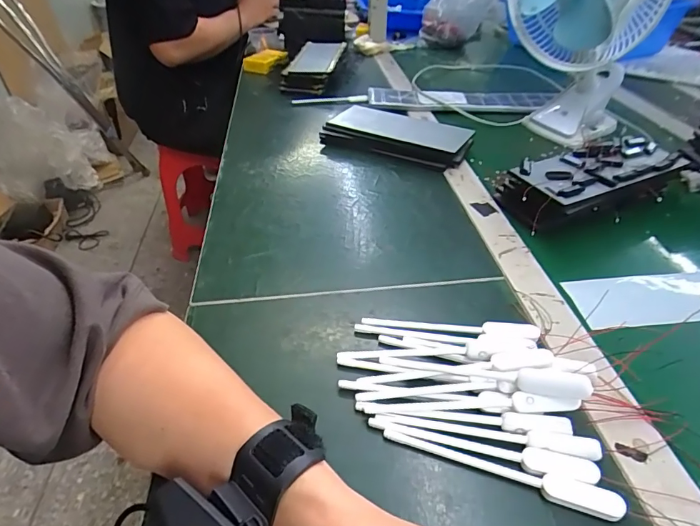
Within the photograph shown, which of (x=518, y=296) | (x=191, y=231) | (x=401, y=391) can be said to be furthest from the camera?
(x=191, y=231)

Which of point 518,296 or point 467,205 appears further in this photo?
point 467,205

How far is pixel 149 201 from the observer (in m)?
1.806

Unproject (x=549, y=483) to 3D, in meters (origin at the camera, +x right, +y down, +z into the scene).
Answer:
(0.123, 0.136, 0.272)

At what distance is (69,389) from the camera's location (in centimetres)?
24.3

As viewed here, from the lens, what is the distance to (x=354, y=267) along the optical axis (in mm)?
435

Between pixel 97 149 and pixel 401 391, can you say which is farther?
pixel 97 149

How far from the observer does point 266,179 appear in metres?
0.566

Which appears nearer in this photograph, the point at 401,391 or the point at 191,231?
the point at 401,391

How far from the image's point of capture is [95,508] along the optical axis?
3.090ft

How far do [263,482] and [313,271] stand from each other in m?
0.237

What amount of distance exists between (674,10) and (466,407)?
95.6 centimetres

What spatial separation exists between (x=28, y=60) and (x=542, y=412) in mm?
2032

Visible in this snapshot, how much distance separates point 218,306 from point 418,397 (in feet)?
0.641

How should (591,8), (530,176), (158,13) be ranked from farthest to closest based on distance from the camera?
(158,13), (591,8), (530,176)

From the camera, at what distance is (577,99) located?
668mm

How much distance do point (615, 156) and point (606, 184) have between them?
67mm

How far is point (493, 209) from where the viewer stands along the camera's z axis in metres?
0.522

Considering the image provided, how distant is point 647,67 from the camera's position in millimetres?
878

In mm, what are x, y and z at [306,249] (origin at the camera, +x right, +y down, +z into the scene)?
(-45, -14, 458)

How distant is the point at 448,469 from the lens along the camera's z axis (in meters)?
0.285

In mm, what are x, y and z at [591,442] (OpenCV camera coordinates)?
(156, 116, 285)

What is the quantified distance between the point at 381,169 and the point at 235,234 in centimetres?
22.0
